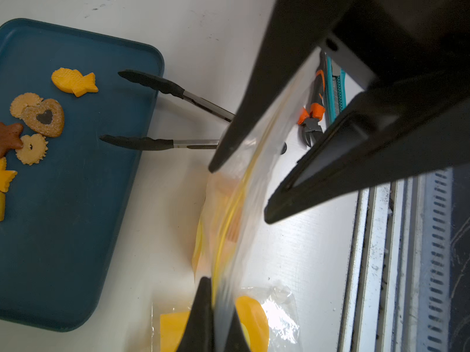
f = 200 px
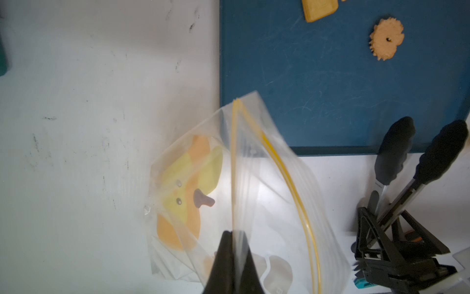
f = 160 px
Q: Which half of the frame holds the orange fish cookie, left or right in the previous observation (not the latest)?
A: left
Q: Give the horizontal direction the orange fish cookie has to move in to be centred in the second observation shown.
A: left
